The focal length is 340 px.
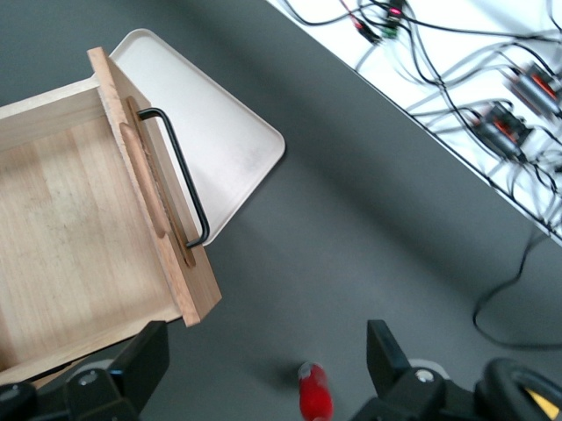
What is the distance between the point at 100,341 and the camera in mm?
356

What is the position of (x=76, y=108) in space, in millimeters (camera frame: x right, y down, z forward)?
(-244, -120, 393)

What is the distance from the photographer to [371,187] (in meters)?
0.647

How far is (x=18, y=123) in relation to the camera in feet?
1.262

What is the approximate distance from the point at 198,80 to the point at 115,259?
39.4 centimetres

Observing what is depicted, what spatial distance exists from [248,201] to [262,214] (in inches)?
1.49

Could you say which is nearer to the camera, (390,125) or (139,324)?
(139,324)

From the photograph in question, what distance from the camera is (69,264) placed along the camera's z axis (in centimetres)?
41.6

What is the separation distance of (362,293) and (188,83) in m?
0.522

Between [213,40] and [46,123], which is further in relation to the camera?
[213,40]

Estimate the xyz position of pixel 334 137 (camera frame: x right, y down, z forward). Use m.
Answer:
(0.093, -0.142, 0.651)

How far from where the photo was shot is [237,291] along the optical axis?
2.081 ft

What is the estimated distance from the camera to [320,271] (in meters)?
0.638

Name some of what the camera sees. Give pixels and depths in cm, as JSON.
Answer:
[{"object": "drawer", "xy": [79, 219], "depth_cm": 42.0}]

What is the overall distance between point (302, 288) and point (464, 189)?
14.31 inches

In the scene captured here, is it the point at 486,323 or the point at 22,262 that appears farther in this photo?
the point at 486,323

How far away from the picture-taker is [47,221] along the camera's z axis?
419 millimetres

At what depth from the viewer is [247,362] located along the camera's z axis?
0.628 m
